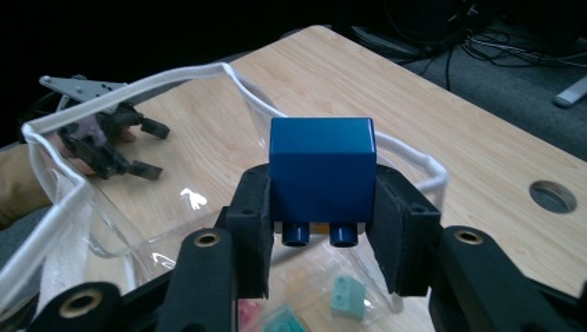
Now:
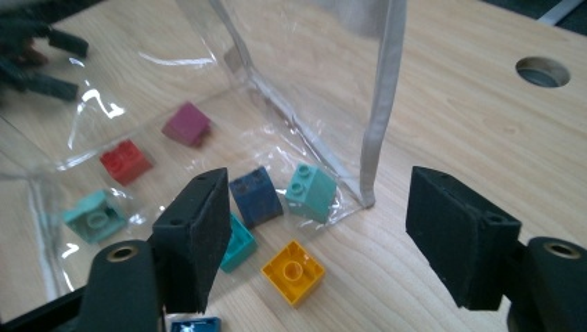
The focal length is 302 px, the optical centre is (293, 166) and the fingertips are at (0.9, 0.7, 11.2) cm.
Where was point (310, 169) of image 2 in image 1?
[346, 280]
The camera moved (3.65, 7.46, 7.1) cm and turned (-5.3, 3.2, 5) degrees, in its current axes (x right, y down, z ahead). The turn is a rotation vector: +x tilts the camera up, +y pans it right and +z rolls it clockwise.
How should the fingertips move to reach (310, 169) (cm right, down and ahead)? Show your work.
In image 1: (346, 280)
Lens distortion: small
Without the rotation = (346, 280) rotated by (5.3, -3.2, -5) degrees = (336, 244)
Disparity in y = 244 - 169 = 75 px
Pixels from centre = 244 - 166 = 78 px
Depth = (focal length * move down - pixels from centre * move ahead) / disparity = (302 * 7.46 - 78 * 7.1) / 75 = (2252.92 - 553.8) / 75 = 1699.12 / 75 = 22.7 cm
Right of the camera = (x - centre x) * depth / focal length = (310 - 293) * 22.7 / 302 = 1.3 cm
Down from the camera = (y - centre y) * depth / focal length = (169 - 166) * 22.7 / 302 = 0.2 cm
From the fingertips = (right, down, depth) - fingertips = (1.3, 0.2, 22.7) - (0.9, 0.7, 11.2) = (0.4, -0.5, 11.5) cm
Would closing now pinch that exact spot? no
